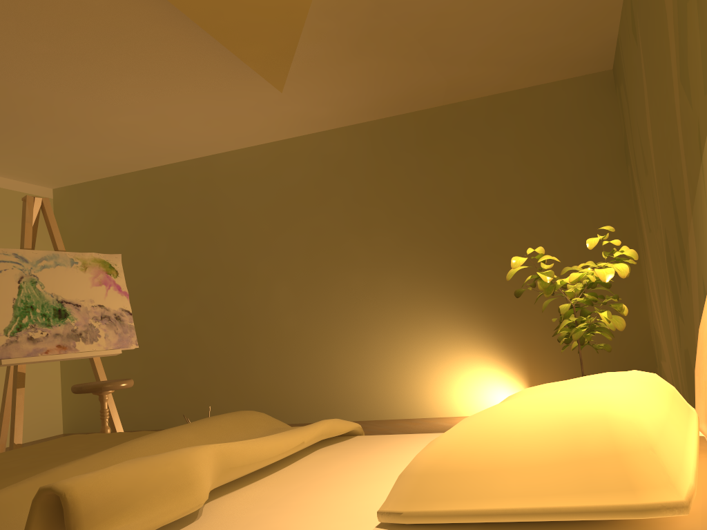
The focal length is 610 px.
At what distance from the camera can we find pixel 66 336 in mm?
3993

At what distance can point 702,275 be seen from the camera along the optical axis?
232 centimetres

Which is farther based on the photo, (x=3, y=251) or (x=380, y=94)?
(x=380, y=94)

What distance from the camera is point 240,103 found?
439 cm

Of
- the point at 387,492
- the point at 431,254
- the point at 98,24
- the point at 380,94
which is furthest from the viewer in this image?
the point at 431,254

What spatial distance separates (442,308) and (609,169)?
156 centimetres

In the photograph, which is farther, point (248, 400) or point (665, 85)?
point (248, 400)

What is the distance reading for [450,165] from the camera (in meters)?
4.75

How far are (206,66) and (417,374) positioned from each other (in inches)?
105

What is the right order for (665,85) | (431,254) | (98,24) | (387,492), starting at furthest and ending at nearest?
(431,254)
(98,24)
(665,85)
(387,492)

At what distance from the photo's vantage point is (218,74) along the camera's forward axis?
387 cm

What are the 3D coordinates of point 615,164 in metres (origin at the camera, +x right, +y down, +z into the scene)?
(1.86, -0.71, 4.35)

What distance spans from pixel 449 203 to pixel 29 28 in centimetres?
298

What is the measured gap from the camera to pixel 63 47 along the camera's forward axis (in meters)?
3.36

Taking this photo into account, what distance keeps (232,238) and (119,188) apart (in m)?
1.35

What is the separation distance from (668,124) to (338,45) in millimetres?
1901

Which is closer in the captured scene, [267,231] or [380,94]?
[380,94]

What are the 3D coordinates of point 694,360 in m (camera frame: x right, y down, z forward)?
(1.52, 0.43, 2.72)

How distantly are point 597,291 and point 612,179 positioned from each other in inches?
31.8

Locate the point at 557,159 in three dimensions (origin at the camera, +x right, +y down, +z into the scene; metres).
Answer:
(1.49, -0.77, 4.48)

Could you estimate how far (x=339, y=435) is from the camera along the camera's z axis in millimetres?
1967

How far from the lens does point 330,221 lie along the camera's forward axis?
5.07 meters

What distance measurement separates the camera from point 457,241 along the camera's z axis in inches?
185
